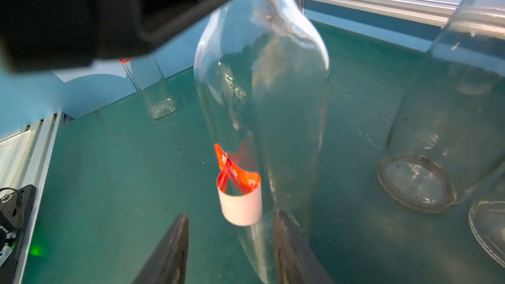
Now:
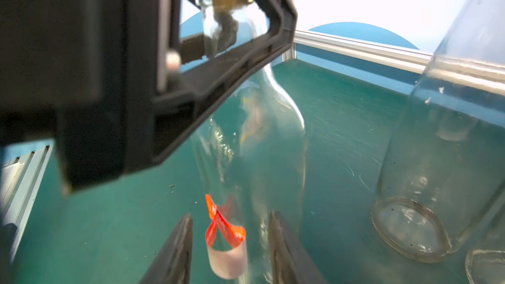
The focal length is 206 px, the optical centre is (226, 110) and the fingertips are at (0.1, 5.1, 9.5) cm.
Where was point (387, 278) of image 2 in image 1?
[389, 228]
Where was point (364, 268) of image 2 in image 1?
[367, 219]
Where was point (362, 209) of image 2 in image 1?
[368, 166]
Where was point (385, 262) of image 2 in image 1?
[388, 213]
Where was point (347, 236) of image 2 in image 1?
[352, 191]
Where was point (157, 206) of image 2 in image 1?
[166, 166]
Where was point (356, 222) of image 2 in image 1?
[361, 178]
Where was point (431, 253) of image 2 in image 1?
[434, 204]
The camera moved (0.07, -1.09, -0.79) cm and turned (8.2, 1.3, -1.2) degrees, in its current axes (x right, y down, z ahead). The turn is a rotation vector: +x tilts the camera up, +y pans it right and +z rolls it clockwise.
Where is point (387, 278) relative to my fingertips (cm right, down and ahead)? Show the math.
Same point in image 1: (389, 228)
Lens distortion: small
With the camera's turn undone = (389, 228) rotated by (-8.2, -1.3, 1.2) degrees = (394, 272)
Shift in x = 394 - 387 = 7 px, too small to triangulate
Depth by eye ~ 20.9 cm
Right of the camera ~ 16.3 cm
Down from the camera ~ 16.0 cm
Offset = (right, down, depth) - fingertips = (16.3, 16.0, 20.9) - (0.1, 5.1, 9.5) = (16.2, 10.9, 11.4) cm
Is that point where the fingertips would close? no
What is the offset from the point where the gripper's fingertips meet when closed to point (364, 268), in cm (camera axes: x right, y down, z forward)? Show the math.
Same point in image 1: (367, 219)
Lens distortion: small
With the camera's turn undone = (367, 219) rotated by (-8.2, -1.3, 1.2) degrees = (370, 261)
Shift in y = 261 - 268 = -7 px, too small to triangulate
Depth by eye ~ 21.8 cm
Right of the camera ~ 14.5 cm
Down from the camera ~ 15.7 cm
Offset = (right, down, depth) - fingertips = (14.5, 15.7, 21.8) - (0.1, 5.1, 9.5) = (14.4, 10.6, 12.3) cm
Is that point where the fingertips would close? no
